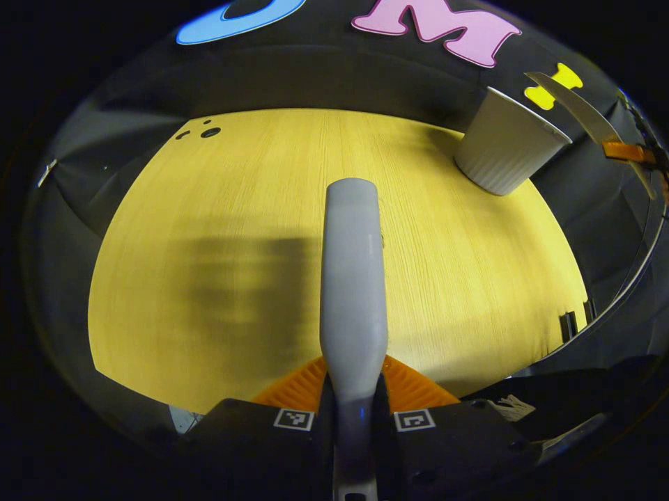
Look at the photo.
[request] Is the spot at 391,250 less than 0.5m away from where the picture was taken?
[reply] yes
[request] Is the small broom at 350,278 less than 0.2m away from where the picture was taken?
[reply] yes
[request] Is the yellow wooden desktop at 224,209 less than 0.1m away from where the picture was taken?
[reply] no
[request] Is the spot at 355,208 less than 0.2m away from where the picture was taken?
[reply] yes
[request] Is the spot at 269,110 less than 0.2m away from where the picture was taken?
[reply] no
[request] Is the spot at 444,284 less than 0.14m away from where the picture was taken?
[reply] no
